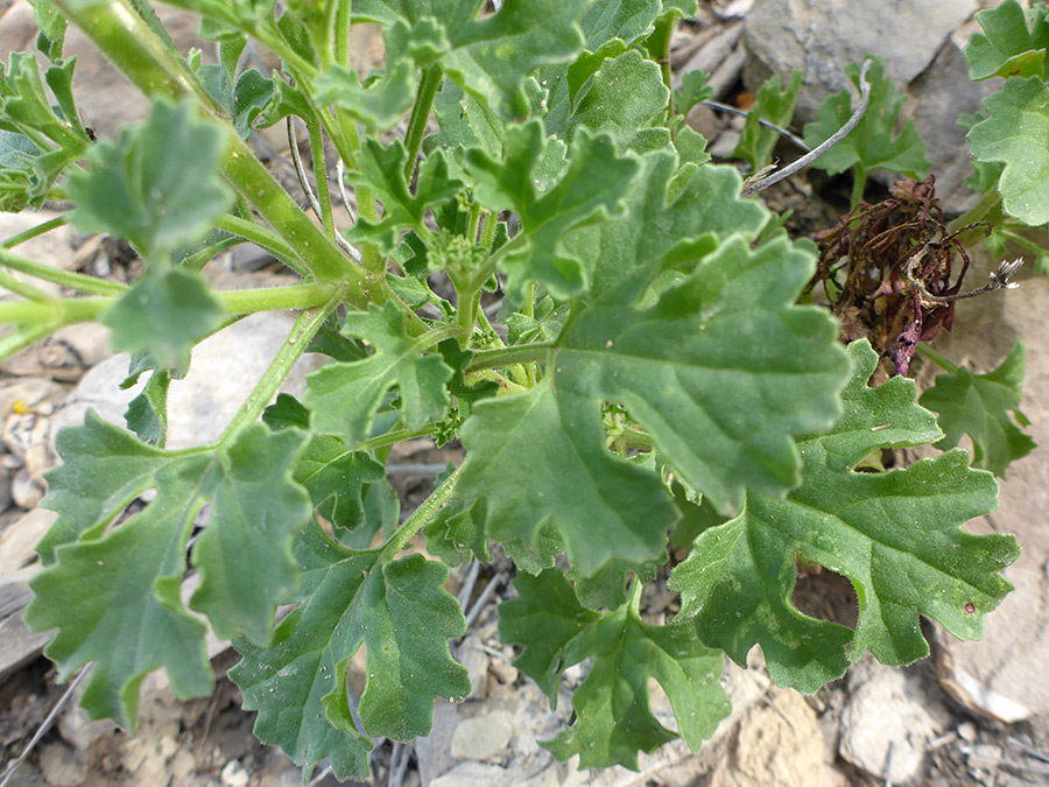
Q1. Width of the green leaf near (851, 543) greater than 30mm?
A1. Yep

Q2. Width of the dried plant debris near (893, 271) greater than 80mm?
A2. Nope

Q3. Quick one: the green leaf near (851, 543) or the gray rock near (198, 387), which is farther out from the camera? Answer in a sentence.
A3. Of the gray rock near (198, 387) and the green leaf near (851, 543), the more distant from the viewpoint is the gray rock.

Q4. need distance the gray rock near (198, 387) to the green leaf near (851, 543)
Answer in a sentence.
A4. The actual distance between the gray rock near (198, 387) and the green leaf near (851, 543) is close to 157mm.

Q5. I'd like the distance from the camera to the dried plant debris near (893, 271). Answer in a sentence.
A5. The dried plant debris near (893, 271) lies at roughly 191mm from the camera.

